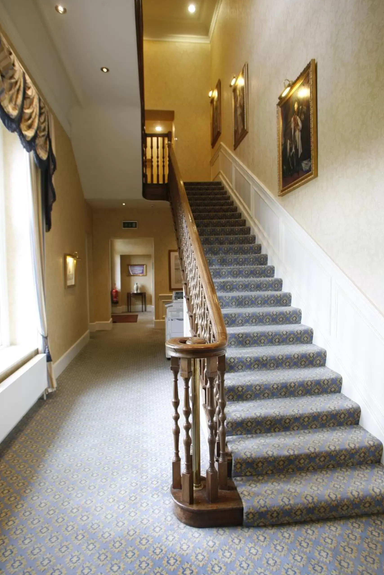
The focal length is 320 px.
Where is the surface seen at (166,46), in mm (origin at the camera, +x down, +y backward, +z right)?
(-6655, -8857, -693)

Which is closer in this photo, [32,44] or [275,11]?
[32,44]

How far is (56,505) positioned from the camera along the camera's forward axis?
7.17 ft

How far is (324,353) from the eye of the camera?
3.19 meters

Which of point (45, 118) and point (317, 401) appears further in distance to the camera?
point (45, 118)

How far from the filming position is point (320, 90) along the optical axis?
10.7 feet

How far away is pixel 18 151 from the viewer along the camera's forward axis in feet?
12.1

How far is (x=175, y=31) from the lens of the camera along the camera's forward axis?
8.75 m

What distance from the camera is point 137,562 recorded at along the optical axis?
1748 mm

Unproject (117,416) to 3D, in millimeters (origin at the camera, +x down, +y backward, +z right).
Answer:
(1429, -3521, -819)

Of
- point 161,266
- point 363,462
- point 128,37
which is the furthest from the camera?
point 161,266

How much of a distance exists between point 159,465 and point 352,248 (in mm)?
2474

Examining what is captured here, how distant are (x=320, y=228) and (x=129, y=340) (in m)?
5.26

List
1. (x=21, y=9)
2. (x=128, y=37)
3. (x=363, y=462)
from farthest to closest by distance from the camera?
1. (x=128, y=37)
2. (x=21, y=9)
3. (x=363, y=462)

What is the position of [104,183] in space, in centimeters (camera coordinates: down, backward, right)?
(-220, -680, -185)

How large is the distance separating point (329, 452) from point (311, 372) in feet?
2.68

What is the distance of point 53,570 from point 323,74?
4434 mm

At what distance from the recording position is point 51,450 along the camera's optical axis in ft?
9.45

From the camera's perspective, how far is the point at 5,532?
1.96 metres

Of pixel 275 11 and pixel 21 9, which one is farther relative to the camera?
pixel 275 11

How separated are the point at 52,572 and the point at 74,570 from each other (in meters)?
0.12

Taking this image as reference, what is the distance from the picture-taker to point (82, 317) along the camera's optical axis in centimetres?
697

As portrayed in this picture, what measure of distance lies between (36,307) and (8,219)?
1.09 metres
